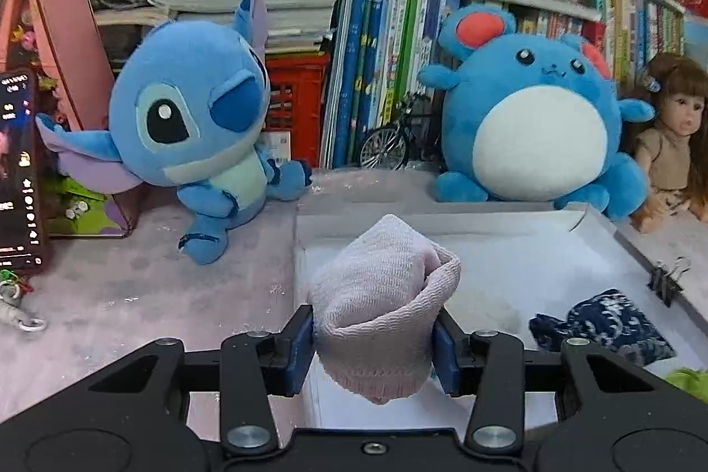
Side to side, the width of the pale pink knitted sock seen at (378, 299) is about 4 cm.
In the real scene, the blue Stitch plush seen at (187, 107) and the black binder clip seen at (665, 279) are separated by 39 cm, point to point.
